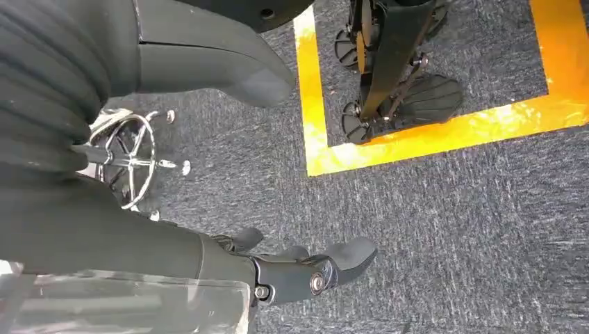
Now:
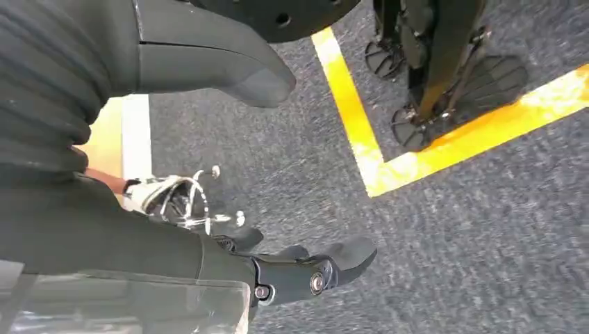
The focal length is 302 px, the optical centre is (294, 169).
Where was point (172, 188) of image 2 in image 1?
[122, 123]
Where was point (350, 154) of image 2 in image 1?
[300, 131]
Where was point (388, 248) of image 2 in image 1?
[312, 223]
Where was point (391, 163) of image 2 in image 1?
[333, 148]
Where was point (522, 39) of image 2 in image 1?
[467, 67]
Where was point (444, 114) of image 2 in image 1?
[386, 117]
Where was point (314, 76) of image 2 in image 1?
[286, 46]
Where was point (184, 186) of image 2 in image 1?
[134, 124]
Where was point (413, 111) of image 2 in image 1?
[360, 108]
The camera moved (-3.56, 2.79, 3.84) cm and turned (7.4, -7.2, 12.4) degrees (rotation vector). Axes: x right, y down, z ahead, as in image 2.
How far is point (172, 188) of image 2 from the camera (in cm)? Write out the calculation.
Match in image 1: (122, 123)
Lens distortion: small
Corrected for the turn = (122, 123) rotated by (-7.4, 7.2, -12.4) degrees = (168, 195)
Parallax in y = 195 - 188 = 7 px, too small to triangulate
Depth ≈ 114.8 cm
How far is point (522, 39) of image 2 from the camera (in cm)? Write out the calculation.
Match in image 1: (467, 67)
Lens distortion: small
Corrected for the turn = (467, 67) rotated by (-7.4, 7.2, -12.4) degrees = (488, 63)
Parallax in x = 488 - 522 = -34 px
Pixels from centre = 488 - 294 = 194 px
Depth = (focal length × move right - pixels from centre × move ahead) / parallax = (302 × (-3.56) - 194 × 3.84) / (-34) = (-1075.12 - 744.96) / (-34) = -1820.08 / (-34) = 53.5 cm
